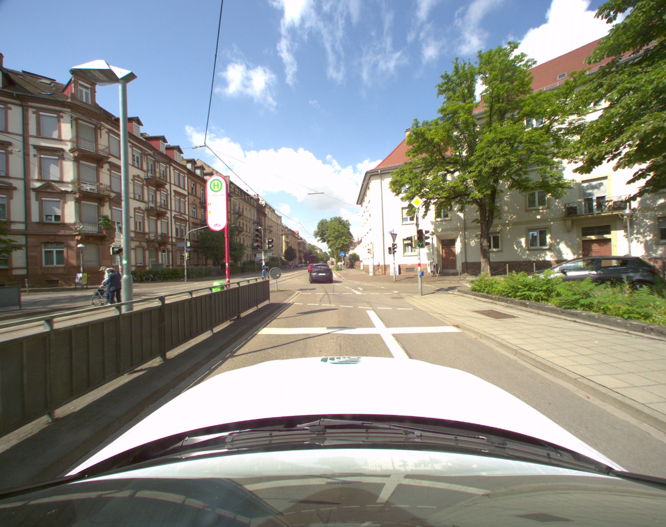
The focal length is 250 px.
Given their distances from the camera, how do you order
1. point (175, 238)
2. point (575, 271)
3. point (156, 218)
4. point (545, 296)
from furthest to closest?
point (175, 238) > point (156, 218) > point (575, 271) > point (545, 296)

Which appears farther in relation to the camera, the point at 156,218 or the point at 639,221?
the point at 156,218

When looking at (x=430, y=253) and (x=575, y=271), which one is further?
(x=430, y=253)

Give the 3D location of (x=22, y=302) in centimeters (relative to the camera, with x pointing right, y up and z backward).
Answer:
(-1203, -151, -950)

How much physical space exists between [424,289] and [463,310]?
5917 millimetres

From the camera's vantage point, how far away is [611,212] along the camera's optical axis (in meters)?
15.7

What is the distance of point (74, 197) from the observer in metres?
22.0

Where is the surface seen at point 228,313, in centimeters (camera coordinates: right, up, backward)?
(-260, -119, -590)

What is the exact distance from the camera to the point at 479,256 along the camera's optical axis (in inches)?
835

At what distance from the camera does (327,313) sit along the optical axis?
769cm

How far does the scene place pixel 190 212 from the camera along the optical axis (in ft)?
125

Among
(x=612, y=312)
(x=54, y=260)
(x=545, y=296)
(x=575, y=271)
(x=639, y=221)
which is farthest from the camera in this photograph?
(x=54, y=260)

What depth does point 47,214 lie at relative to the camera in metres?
21.4

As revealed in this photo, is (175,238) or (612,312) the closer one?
(612,312)

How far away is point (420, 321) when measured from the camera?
6472mm

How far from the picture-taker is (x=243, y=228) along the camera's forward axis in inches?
2354

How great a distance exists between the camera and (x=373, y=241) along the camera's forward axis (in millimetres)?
25494

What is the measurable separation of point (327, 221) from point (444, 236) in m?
44.6

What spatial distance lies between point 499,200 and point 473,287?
1404cm

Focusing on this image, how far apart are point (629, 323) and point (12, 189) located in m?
36.3

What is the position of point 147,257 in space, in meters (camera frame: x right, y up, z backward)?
(-22.36, 0.47, -29.35)

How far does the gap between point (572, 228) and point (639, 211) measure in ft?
10.2

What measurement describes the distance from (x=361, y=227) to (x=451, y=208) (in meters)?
16.6
